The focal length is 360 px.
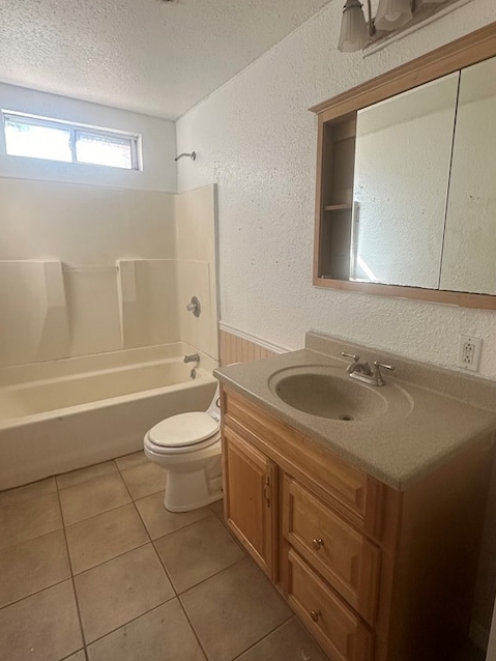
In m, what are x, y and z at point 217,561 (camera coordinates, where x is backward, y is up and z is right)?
(-1.66, -1.04, -0.13)

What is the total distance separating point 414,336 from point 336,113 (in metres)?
0.99

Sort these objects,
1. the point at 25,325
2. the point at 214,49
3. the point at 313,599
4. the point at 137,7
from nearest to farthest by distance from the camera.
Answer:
the point at 313,599 < the point at 137,7 < the point at 214,49 < the point at 25,325

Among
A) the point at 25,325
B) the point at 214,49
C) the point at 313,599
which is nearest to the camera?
the point at 313,599

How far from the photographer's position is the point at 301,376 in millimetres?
1485

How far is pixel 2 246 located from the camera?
259 cm

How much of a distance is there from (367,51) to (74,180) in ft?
7.35

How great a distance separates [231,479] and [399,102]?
65.6 inches

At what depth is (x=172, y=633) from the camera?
137cm

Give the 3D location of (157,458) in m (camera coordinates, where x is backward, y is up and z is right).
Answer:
(-1.86, -0.64, -0.44)

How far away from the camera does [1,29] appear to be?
1755 mm

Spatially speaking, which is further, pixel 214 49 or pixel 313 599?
pixel 214 49

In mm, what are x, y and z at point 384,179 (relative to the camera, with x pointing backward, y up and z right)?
(-1351, 600, 547)

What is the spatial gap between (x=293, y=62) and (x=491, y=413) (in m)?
1.75

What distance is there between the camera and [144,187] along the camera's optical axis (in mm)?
2949

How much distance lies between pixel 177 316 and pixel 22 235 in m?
1.28

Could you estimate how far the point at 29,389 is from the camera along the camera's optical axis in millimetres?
2766

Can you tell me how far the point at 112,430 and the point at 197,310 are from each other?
1.05 m

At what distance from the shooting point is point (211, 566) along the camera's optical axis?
5.38ft

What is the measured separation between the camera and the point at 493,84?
0.99 m

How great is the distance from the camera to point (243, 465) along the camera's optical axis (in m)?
1.47

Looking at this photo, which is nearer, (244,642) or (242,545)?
(244,642)

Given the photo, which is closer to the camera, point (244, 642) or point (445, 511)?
point (445, 511)
